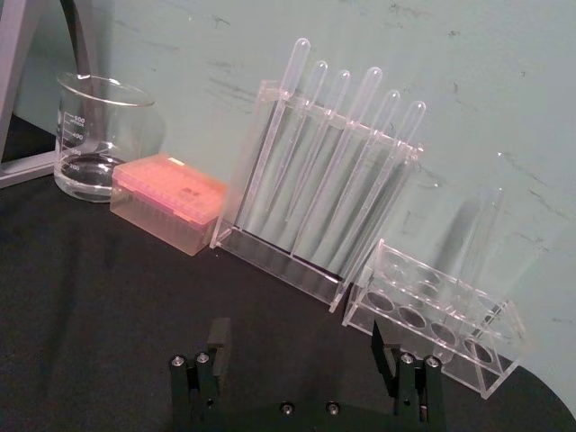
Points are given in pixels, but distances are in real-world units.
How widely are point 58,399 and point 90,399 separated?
0.018 metres

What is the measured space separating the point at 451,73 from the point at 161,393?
0.360 metres

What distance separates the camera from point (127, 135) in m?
0.374

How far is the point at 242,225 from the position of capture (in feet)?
1.471

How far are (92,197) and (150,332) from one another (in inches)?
7.58

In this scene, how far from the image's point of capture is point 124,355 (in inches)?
9.96

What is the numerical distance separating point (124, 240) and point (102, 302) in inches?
3.44

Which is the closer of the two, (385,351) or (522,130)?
(385,351)

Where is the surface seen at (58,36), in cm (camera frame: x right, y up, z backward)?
(-28.9, 22.8, -44.6)

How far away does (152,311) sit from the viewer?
0.295m

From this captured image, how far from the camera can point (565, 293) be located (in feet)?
1.204

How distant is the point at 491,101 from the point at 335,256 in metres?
0.228

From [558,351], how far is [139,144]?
522 mm

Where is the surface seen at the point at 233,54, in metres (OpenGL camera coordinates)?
(-0.057, 0.177, -0.386)

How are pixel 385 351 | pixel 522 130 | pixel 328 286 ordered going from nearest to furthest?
pixel 385 351, pixel 522 130, pixel 328 286

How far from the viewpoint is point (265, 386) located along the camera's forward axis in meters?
0.272

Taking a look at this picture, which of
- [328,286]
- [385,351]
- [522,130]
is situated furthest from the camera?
[328,286]

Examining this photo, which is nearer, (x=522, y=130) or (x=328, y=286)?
(x=522, y=130)

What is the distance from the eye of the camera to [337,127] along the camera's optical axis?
0.343 meters

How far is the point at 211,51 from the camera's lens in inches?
15.45

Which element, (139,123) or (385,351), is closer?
(385,351)

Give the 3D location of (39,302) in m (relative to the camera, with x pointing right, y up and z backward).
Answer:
(-0.186, -0.065, -0.264)

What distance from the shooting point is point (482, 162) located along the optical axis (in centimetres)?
34.6
